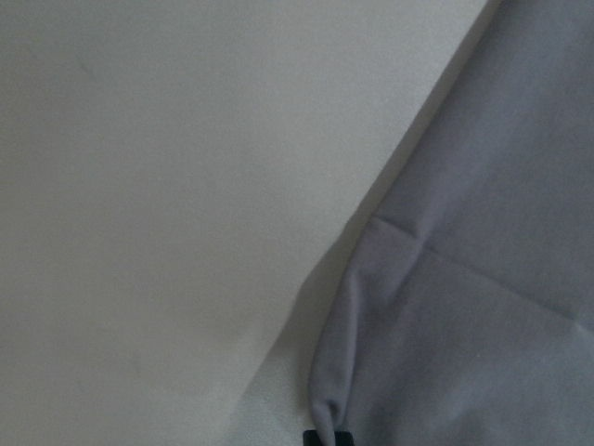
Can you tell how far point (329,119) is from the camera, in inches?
6.8 inches.
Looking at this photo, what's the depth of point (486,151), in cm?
18.0 centimetres.
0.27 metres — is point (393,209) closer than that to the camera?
Yep.
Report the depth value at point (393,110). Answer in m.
0.177 metres.
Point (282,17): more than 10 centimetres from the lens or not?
Yep.
